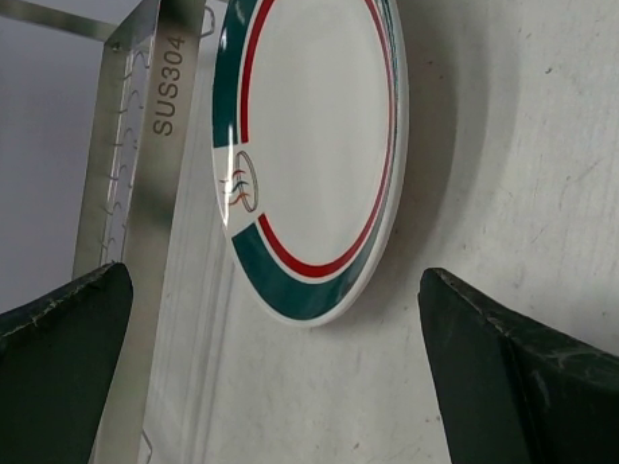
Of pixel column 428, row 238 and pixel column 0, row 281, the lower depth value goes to pixel column 428, row 238.
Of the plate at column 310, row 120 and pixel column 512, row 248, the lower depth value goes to pixel column 512, row 248.
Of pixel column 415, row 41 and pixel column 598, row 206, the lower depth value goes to pixel column 598, row 206.
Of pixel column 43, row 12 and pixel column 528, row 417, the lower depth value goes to pixel column 528, row 417.
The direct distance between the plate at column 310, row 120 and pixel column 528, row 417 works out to 21.8 centimeters.
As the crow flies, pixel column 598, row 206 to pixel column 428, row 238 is 6.9 centimeters.
